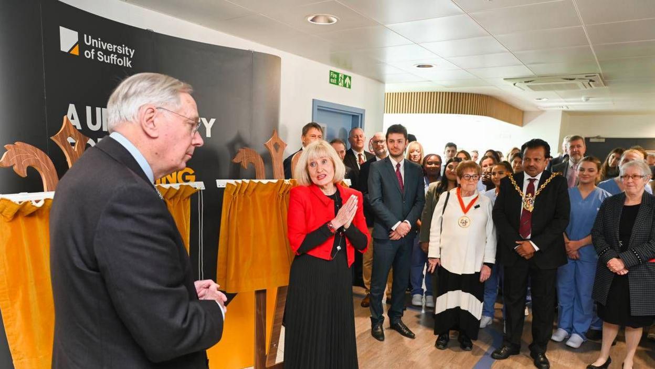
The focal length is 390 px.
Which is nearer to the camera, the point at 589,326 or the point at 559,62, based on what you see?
the point at 589,326

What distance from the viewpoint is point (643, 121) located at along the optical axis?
1196 centimetres

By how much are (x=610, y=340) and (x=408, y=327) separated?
4.88ft

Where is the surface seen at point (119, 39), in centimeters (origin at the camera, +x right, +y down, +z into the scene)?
(-113, -79, 214)

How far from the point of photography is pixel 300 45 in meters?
4.64

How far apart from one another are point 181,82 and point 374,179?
2.29m

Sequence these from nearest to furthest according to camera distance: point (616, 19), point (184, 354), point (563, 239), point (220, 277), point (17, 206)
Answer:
point (184, 354) < point (17, 206) < point (220, 277) < point (563, 239) < point (616, 19)

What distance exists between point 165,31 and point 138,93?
10.2 feet

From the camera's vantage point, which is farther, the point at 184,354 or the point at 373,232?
the point at 373,232

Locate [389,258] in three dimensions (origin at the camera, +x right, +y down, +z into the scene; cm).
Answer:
(52, 61, 328)

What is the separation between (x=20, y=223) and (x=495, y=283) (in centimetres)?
359

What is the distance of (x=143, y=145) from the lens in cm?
106

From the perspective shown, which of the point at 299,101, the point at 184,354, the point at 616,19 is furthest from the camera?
the point at 299,101

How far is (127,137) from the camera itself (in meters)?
1.05

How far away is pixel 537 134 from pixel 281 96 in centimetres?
968

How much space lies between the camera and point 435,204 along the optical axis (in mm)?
3633

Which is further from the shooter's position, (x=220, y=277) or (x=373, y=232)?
(x=373, y=232)

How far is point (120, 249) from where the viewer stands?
91 centimetres

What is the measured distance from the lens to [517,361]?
300 centimetres

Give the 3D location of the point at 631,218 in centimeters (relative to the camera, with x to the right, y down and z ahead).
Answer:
(208, 23, 269)

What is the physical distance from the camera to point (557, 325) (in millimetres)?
3602

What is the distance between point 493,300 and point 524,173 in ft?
4.49

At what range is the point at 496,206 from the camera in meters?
3.05
